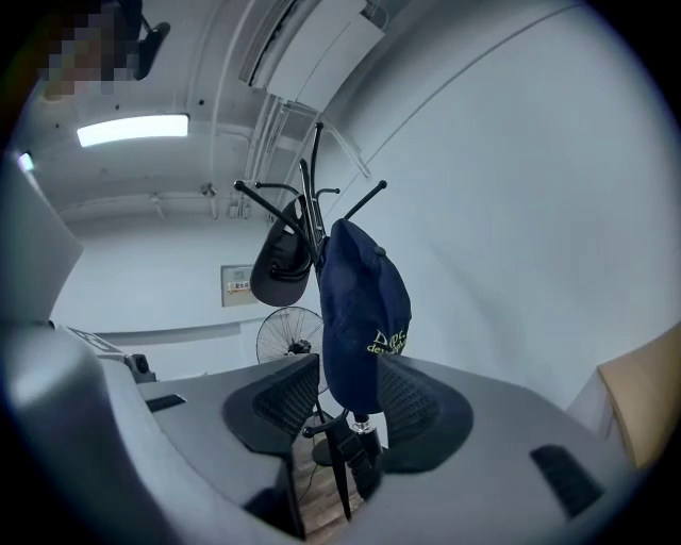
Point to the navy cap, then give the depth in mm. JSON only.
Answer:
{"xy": [364, 303], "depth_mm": 170}

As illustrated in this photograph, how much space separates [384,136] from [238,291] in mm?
2383

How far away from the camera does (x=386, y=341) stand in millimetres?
152

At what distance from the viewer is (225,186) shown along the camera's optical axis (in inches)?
71.84

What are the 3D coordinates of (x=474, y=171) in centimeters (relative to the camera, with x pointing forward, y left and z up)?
(50.1, -55.8, 42.9)

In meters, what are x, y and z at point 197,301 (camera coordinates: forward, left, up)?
(1.705, 1.931, -0.384)

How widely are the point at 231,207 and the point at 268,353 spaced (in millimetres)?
2201

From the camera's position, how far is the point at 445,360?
2.049 feet

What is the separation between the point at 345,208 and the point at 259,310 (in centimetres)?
177.0

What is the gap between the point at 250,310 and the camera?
6.604ft

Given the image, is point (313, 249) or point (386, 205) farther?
point (386, 205)

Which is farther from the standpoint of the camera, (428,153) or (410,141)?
(410,141)

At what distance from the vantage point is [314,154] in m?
0.394

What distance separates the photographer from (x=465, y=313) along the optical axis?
0.570 m

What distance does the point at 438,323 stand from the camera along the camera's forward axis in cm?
66.7

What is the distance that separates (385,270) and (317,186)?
1.763 meters

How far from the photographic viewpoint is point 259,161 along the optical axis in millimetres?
1635

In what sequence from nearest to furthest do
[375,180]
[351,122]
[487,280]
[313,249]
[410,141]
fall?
[313,249]
[487,280]
[410,141]
[375,180]
[351,122]
